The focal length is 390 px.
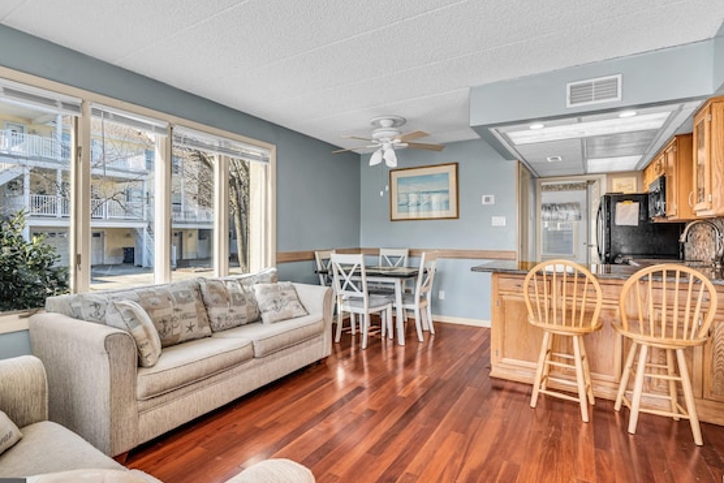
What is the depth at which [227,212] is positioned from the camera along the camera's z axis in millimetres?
3846

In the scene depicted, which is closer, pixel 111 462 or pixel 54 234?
pixel 111 462

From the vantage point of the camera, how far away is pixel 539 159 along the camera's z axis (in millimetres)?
4669

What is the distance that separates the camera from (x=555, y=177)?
6.22 meters

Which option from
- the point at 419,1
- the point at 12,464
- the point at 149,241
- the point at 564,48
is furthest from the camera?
the point at 149,241

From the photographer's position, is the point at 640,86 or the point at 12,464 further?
the point at 640,86

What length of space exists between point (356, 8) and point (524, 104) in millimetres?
1587

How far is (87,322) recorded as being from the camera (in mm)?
2205

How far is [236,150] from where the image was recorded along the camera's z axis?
12.7ft

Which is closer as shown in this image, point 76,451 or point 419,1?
point 76,451

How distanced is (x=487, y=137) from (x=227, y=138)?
8.09 ft

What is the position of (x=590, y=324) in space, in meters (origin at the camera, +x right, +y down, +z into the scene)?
(1.49, 0.54, 2.59)

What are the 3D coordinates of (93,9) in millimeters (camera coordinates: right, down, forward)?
(-1487, -1282, 2079)

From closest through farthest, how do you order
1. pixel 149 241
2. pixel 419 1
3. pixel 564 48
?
pixel 419 1 → pixel 564 48 → pixel 149 241

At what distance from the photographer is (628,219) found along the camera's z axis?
5014mm

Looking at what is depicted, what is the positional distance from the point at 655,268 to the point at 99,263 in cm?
366

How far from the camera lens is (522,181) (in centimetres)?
518

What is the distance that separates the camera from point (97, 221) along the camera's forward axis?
281 centimetres

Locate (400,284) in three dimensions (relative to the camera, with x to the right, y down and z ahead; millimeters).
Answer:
(412, 460, 4234)

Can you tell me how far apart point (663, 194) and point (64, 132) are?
202 inches

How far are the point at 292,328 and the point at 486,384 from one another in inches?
62.0

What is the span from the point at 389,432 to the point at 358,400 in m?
0.48

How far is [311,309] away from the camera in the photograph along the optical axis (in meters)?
3.53
